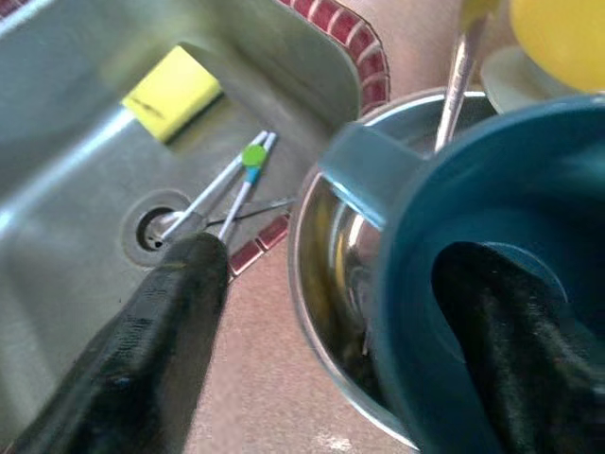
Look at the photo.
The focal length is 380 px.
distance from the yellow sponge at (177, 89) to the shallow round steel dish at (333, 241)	32.5 cm
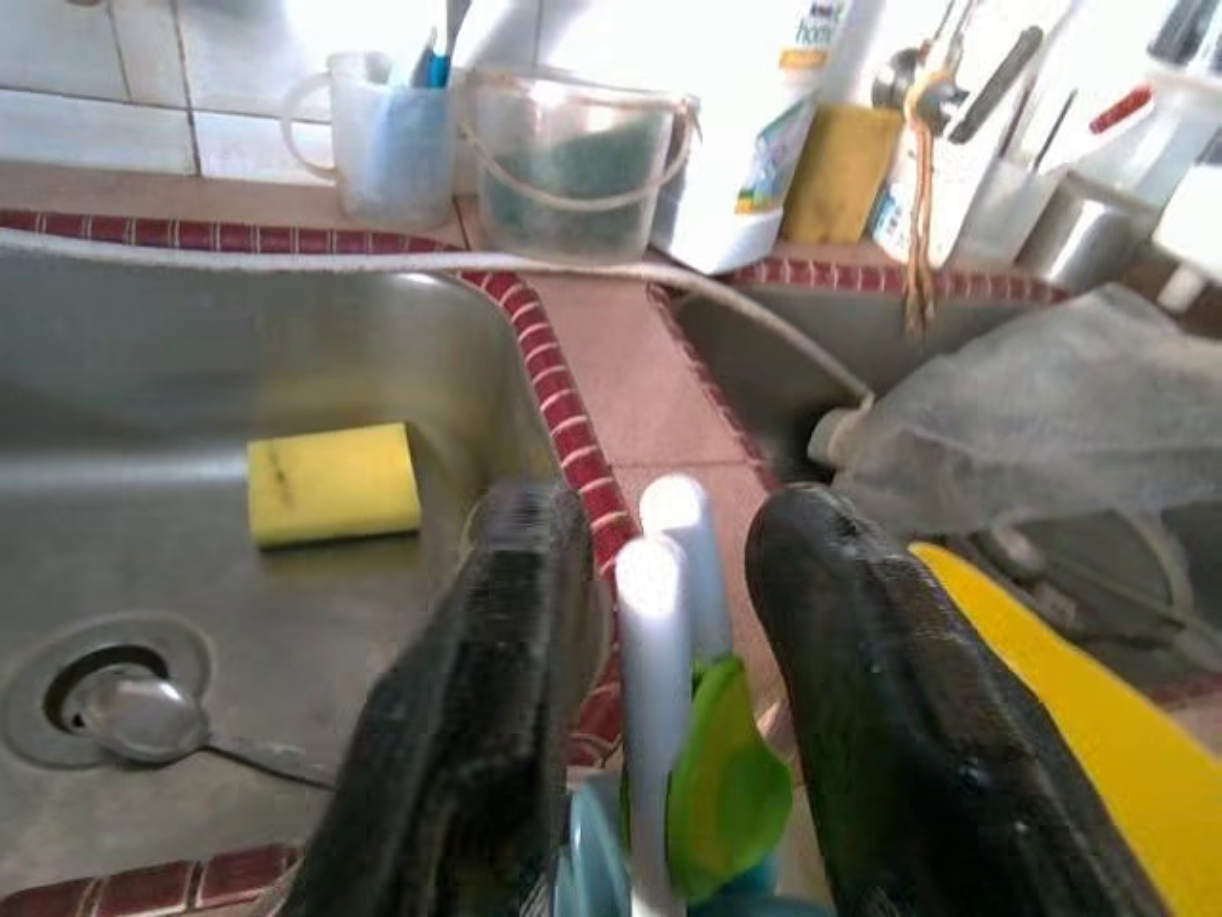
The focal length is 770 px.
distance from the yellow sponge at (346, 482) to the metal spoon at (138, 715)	15.6 cm
